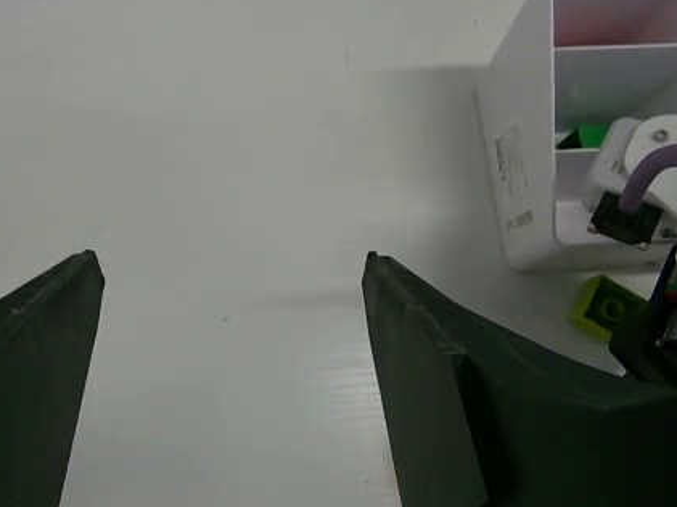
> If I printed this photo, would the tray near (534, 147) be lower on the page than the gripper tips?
no
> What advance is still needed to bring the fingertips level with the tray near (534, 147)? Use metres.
0.164 metres
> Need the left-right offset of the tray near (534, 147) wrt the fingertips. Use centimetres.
right: 16.5 centimetres
